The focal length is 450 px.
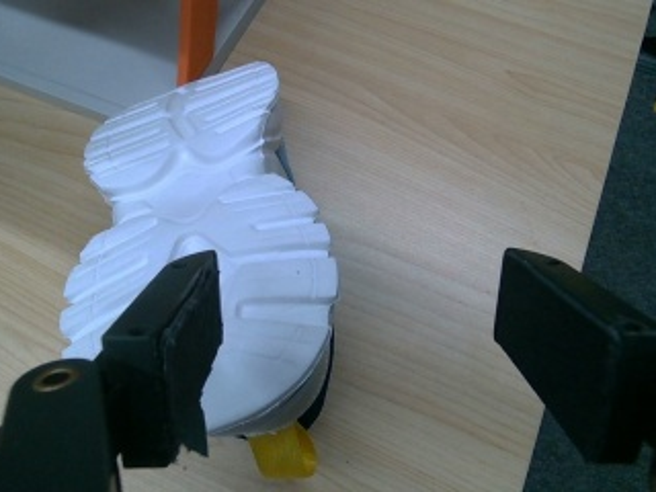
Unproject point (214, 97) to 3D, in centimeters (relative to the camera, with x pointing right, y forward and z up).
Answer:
(-5.6, 21.7, 7.3)

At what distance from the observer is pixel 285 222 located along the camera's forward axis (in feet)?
0.472

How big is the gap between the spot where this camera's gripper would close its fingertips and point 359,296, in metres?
0.139

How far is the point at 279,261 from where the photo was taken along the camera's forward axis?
0.437ft

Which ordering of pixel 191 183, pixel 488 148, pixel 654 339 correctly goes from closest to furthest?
pixel 654 339, pixel 191 183, pixel 488 148

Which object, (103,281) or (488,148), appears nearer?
(103,281)

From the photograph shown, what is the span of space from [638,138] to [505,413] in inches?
43.21

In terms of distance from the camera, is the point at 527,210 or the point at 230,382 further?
the point at 527,210

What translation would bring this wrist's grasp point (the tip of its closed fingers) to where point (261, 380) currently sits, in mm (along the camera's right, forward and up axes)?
(-24, 2, -28)

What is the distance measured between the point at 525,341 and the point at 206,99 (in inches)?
7.26

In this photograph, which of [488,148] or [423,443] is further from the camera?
[488,148]

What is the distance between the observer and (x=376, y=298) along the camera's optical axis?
0.816ft

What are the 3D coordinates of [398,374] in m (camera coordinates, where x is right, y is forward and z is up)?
(0.037, 0.234, -0.067)

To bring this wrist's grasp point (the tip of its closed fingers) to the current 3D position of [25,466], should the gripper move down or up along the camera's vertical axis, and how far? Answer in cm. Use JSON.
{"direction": "down", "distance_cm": 1.8}

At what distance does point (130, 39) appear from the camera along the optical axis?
305 millimetres

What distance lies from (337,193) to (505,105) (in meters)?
0.131

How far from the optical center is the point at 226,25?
1.018 ft

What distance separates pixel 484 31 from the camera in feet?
1.053

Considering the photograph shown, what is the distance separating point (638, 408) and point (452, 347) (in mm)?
174

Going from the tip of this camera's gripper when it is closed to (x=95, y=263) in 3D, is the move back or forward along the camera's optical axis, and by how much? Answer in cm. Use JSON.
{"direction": "forward", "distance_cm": 3.3}

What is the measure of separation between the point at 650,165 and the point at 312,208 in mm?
1168

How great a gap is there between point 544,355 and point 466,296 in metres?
0.168

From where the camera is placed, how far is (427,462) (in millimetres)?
219

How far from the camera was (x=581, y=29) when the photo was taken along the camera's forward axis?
323 mm

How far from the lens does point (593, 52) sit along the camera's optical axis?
1.035 ft

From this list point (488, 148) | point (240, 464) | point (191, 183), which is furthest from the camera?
point (488, 148)

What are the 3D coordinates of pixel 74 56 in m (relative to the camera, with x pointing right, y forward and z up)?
(-0.174, 0.301, 0.130)
